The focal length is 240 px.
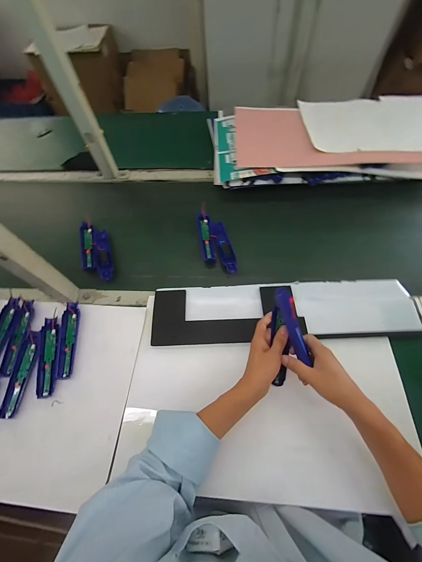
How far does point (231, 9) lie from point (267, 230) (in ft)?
5.313

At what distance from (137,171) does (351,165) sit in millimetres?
675

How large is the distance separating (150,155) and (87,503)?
1025 millimetres

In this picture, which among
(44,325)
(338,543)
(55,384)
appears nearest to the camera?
(338,543)

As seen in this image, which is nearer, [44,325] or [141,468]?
[141,468]

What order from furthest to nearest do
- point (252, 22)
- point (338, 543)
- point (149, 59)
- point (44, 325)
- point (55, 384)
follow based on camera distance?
point (149, 59)
point (252, 22)
point (44, 325)
point (55, 384)
point (338, 543)

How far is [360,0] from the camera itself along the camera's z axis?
4.605 ft

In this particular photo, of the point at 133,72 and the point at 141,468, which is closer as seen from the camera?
the point at 141,468

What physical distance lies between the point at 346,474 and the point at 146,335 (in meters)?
0.450

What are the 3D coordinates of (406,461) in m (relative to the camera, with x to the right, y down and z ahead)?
(0.265, 0.245, 0.323)

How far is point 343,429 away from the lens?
1.393 feet

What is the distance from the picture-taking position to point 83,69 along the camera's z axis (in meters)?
1.711

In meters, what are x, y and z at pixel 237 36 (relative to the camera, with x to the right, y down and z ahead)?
(0.179, -1.644, 1.597)

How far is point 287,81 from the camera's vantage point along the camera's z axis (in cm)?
171.9

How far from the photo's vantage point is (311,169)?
69.4cm

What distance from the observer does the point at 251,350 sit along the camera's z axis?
432 millimetres

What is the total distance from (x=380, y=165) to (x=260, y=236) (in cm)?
43.5

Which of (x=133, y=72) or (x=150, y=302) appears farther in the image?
(x=133, y=72)

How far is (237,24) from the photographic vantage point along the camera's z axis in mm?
1555

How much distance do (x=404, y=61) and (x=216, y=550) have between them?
9.196 ft

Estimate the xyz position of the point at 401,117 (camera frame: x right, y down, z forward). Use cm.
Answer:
(65.8, -56.4, 82.2)

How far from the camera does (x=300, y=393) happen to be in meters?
0.473

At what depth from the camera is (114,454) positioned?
1.409 ft
